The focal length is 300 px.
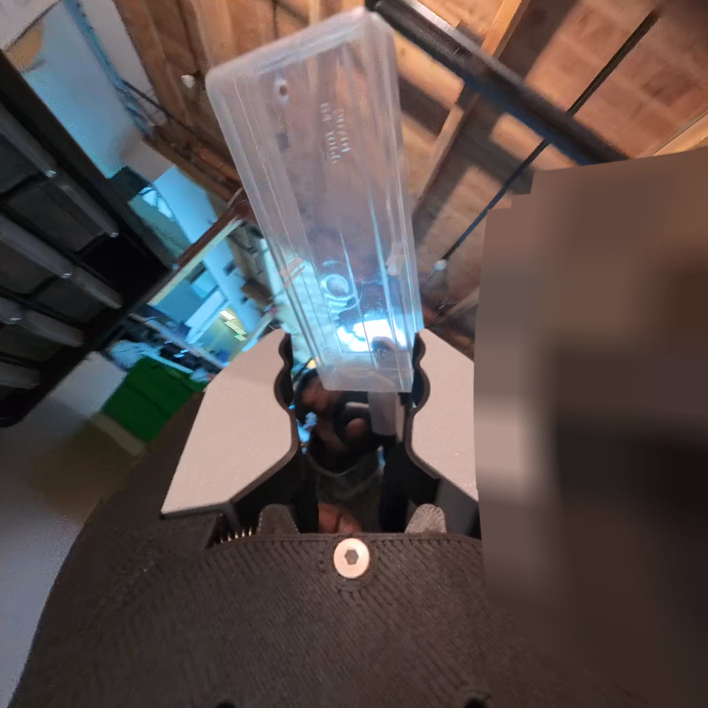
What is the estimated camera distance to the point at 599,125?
194.4 centimetres

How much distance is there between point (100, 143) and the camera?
4.322m

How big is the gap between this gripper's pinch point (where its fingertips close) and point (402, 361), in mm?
28

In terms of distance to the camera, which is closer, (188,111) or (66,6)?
(66,6)

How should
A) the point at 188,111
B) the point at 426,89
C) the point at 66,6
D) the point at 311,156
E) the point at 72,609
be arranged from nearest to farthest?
the point at 72,609 → the point at 311,156 → the point at 426,89 → the point at 66,6 → the point at 188,111

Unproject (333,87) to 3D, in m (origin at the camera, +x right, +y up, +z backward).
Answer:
(-0.006, 0.076, -0.085)

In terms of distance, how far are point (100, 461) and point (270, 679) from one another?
39.5 cm

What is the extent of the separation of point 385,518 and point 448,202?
3407 millimetres

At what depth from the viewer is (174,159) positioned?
15.762 ft

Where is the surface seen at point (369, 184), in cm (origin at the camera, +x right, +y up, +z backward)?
(0.5, 5.6, -9.9)

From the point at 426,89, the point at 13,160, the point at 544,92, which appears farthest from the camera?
the point at 426,89

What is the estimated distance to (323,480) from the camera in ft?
0.945

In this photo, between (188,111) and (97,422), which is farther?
(188,111)

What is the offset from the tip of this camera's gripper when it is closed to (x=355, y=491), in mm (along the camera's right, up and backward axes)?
(2, -141, -141)

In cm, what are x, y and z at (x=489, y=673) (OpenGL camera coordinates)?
(1.7, -4.1, -3.8)

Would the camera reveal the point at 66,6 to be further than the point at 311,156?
Yes

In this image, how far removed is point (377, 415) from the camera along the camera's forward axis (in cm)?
19.3

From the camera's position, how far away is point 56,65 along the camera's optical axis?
346.5 cm

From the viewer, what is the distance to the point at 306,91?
8.6 cm

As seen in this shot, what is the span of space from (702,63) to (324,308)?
8.960 ft

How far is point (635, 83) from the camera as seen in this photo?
5.631ft

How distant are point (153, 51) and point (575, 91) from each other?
15.366ft

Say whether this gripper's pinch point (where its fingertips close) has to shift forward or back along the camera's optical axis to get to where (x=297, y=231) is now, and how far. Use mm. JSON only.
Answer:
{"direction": "back", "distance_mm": 29}

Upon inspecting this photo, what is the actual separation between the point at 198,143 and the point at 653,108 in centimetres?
563.4

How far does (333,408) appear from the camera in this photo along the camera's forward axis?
0.764 ft

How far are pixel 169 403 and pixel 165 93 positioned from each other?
5.650 m

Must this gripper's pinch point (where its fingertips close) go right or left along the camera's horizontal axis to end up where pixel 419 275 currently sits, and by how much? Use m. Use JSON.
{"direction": "right", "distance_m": 0.955}
